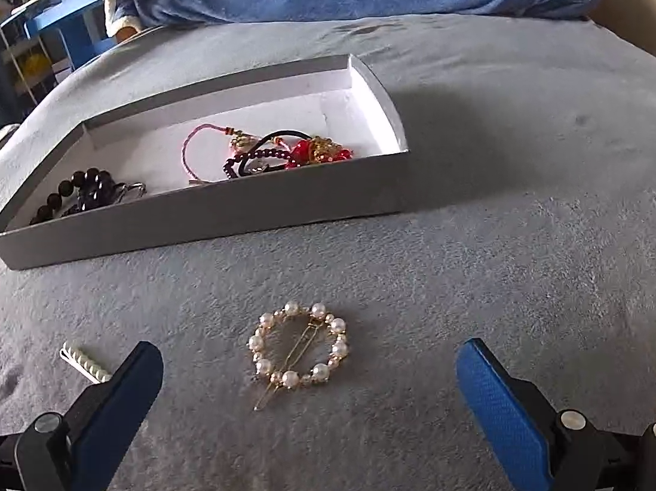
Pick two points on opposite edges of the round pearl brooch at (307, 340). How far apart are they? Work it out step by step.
Real size ≈ 3.9 cm
Edge pixels: (253, 363), (345, 326)
Size in pixels = √((345 − 253)² + (363 − 326)²) = 99 px
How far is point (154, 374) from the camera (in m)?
0.10
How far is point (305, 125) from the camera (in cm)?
28.3
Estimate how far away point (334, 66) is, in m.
0.31
